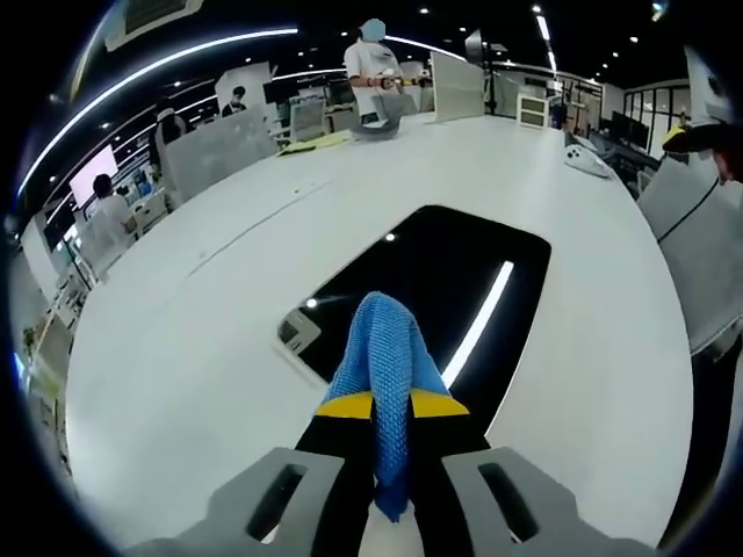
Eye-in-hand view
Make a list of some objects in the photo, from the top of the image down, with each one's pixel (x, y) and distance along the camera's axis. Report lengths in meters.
1. gray office chair: [506, 89]; 1.351 m
2. computer monitor: [279, 92]; 2.667 m
3. computer monitor: [337, 94]; 4.437 m
4. gray office chair: [307, 117]; 2.055 m
5. black glossy tablet: [473, 286]; 0.184 m

